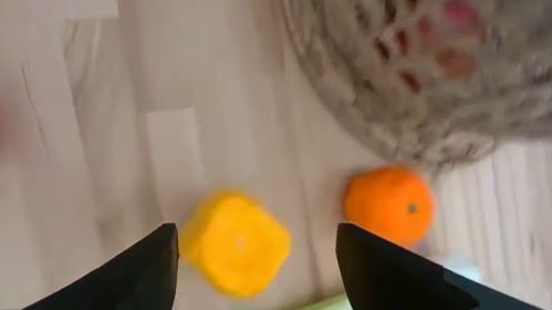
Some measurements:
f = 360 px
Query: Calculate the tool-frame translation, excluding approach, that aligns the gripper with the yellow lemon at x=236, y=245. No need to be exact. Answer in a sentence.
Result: Move 1 centimetre left and 7 centimetres down.
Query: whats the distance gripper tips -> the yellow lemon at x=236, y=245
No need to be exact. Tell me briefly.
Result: About 13 centimetres straight-line.
